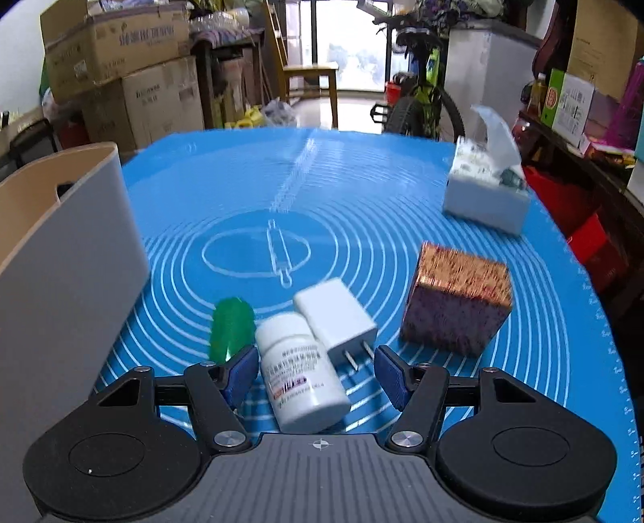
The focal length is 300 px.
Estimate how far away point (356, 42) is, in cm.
215.8
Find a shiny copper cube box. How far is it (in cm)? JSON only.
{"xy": [457, 298], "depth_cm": 14.9}
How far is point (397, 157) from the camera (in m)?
0.389
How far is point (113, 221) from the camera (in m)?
0.161
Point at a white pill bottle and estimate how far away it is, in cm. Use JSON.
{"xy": [300, 372], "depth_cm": 13.7}
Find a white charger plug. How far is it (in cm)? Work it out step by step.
Location: (336, 318)
Opposite edges: (315, 284), (360, 353)
Apparent size = √((360 − 315)² + (353 − 284)²) = 82 px
True size ≈ 5.2 cm
Depth = focal length × true size / apparent size = 300 × 5.2 / 82 = 19.0 cm
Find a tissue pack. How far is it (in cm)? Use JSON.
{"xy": [487, 193], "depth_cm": 25.3}
